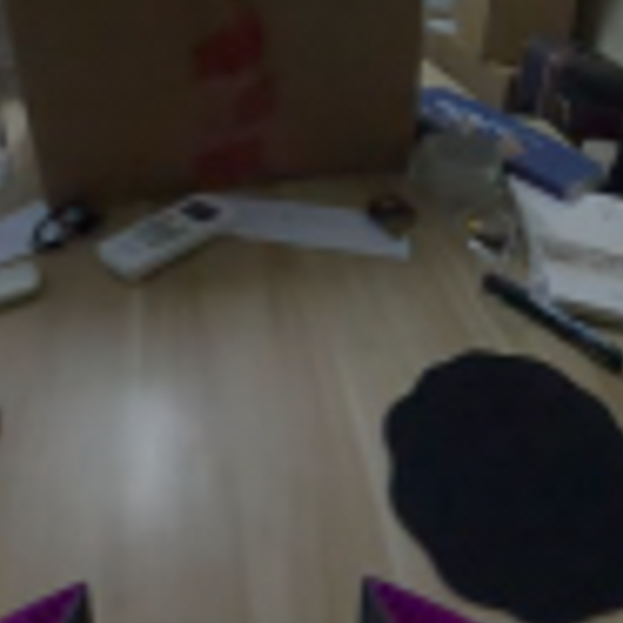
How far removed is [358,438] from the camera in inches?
14.52

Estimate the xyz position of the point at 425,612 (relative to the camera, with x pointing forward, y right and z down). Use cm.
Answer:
(12.6, 3.0, 7.1)

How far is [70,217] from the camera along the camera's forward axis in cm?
54.2

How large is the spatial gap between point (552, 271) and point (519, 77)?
5.496 feet

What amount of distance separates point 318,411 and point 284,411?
0.073 ft

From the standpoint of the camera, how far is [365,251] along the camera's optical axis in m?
0.536

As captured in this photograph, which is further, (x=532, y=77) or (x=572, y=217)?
(x=532, y=77)

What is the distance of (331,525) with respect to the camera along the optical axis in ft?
1.044

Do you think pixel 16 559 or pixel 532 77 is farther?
pixel 532 77

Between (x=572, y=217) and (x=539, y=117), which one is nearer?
(x=572, y=217)

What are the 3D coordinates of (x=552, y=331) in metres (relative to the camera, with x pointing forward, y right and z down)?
(0.465, 0.205, 0.013)

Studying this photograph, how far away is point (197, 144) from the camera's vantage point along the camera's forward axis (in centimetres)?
57.0

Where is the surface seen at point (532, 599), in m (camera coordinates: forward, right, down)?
(0.284, 0.131, 0.155)

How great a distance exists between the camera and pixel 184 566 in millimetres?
291

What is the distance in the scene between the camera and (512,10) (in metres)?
1.928

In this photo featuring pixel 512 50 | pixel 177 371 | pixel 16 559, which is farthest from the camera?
pixel 512 50

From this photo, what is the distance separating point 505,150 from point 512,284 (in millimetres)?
267

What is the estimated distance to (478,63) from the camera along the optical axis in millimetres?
2118

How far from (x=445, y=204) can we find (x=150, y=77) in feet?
1.070

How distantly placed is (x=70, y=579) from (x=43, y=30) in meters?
0.450

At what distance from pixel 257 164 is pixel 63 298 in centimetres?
25.4

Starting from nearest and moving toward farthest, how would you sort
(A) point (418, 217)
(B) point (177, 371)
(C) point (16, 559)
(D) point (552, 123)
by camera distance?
(C) point (16, 559) → (B) point (177, 371) → (A) point (418, 217) → (D) point (552, 123)

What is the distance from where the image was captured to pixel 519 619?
27.5 cm
